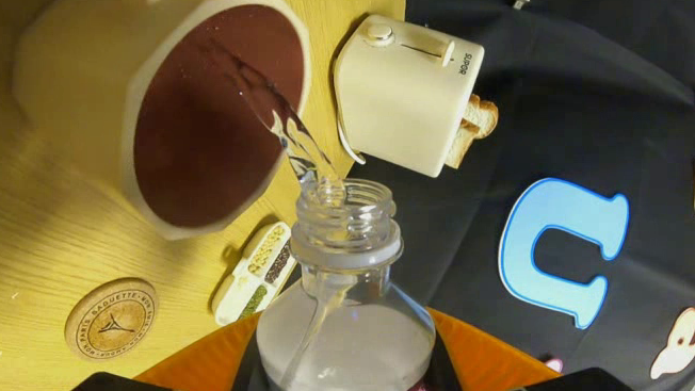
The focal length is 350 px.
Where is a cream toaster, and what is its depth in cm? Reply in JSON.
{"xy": [407, 91], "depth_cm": 34.8}
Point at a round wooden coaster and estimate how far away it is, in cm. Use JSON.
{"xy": [111, 319], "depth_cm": 19.3}
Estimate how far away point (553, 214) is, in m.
0.605
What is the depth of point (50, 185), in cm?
13.2
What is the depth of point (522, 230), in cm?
59.7
